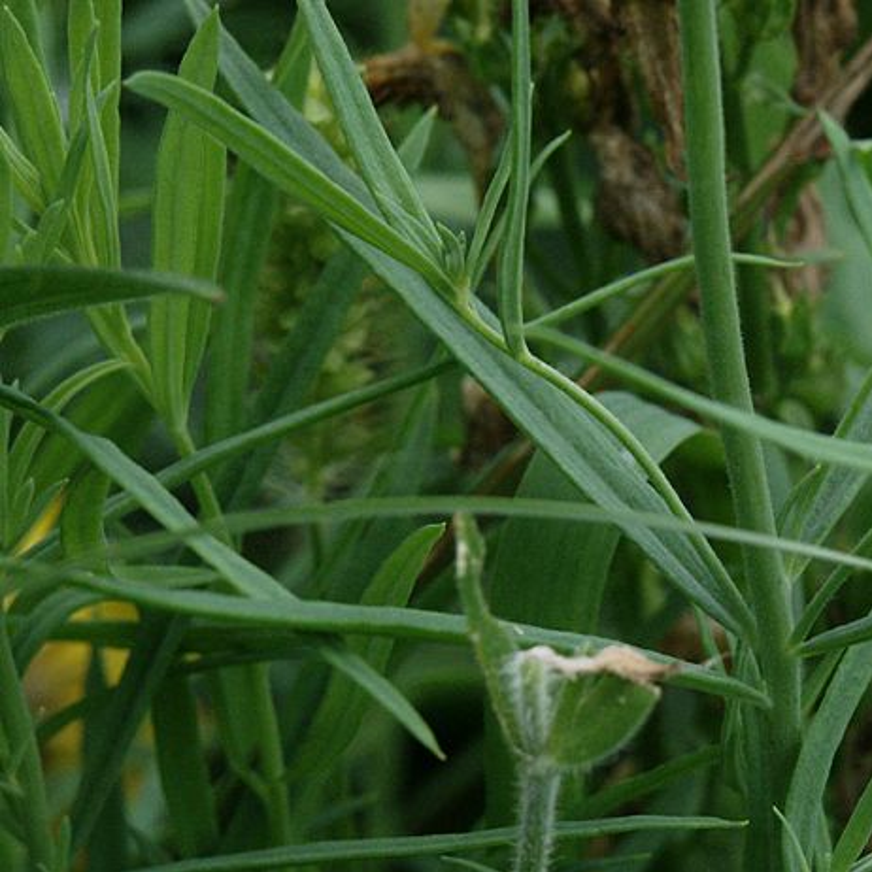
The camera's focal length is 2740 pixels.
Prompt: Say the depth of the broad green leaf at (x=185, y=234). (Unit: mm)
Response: 195

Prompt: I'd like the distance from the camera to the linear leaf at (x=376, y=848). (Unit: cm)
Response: 18.8

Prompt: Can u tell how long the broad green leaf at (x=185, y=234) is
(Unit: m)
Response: 0.030

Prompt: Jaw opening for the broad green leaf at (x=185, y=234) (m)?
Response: 0.005

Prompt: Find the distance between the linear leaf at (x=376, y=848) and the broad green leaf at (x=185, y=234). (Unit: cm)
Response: 4.6

